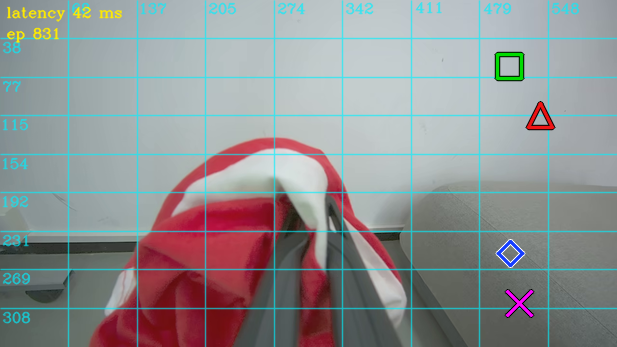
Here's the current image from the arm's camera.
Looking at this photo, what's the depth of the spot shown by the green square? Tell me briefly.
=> It's roughly 23.7 in from the lens.
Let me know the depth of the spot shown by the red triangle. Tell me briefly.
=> I'd say 28.1 in.
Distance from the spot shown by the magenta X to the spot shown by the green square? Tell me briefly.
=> About 23.1 in.
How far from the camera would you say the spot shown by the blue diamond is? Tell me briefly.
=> It's about 16.8 in away.
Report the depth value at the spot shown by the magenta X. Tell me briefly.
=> I'd say 15.3 in.
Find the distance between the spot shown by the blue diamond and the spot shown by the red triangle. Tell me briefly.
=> Roughly 22.7 in in a straight line.
